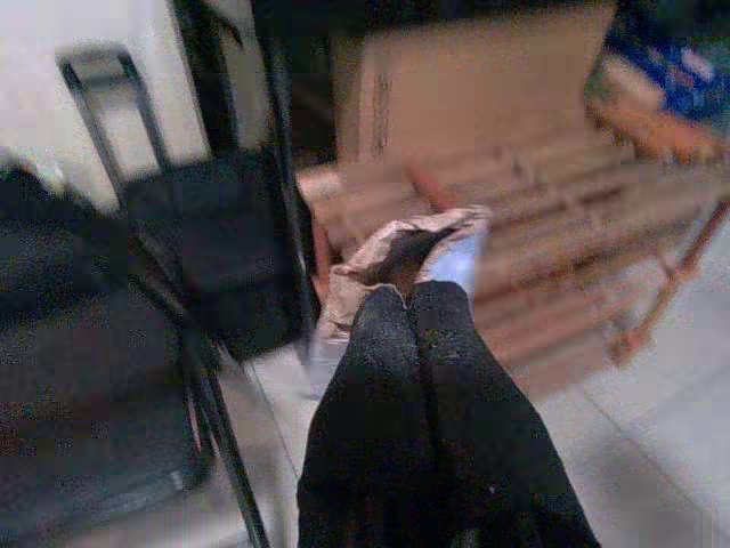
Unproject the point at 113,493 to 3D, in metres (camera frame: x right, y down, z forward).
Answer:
(-0.236, 0.202, 0.425)

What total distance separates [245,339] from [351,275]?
31.82 inches

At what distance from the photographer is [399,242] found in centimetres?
11.2

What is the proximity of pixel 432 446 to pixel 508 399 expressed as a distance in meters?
0.013

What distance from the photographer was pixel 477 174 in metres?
0.618

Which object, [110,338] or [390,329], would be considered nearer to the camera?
[390,329]

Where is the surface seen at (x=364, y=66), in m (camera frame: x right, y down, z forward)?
(-0.007, -0.266, 0.594)

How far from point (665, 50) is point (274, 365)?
97.7cm

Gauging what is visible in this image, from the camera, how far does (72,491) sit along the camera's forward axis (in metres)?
0.427

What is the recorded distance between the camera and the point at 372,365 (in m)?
0.069

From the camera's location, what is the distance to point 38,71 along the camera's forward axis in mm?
958

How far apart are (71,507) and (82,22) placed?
37.36 inches

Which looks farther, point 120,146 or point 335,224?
point 120,146

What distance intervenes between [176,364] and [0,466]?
177 millimetres

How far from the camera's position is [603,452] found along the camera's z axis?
81.0 centimetres

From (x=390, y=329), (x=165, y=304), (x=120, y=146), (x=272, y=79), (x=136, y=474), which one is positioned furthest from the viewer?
(x=120, y=146)

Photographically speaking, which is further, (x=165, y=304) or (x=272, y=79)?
(x=272, y=79)

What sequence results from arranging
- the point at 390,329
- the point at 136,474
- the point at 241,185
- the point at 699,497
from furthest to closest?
the point at 241,185
the point at 699,497
the point at 136,474
the point at 390,329

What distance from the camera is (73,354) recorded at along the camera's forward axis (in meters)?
0.535

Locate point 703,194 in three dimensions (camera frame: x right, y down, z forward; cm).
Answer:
(43.7, -10.5, 60.6)

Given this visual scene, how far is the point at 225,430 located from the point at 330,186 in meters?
0.320

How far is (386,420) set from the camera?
6.2 cm

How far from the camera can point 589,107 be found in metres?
0.737
